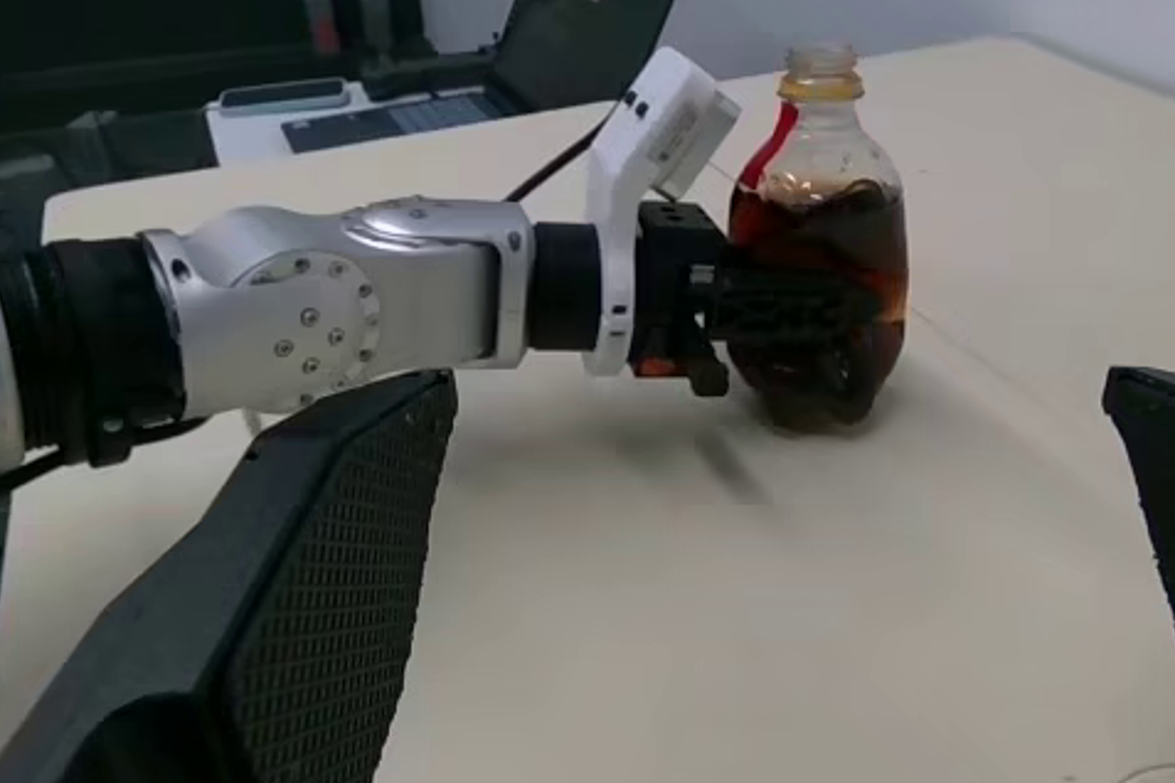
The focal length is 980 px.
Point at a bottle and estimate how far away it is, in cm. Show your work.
Location: (816, 247)
Endpoints: (819, 45), (819, 429)
Size in pixels = 429 - 45 = 384 px
Actual size ~ 15.6 cm
Depth = focal length * actual size / size in pixels = 980 * 15.6 / 384 = 39.8 cm
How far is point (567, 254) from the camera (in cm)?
35.4
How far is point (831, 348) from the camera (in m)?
0.392
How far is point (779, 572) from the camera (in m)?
0.341
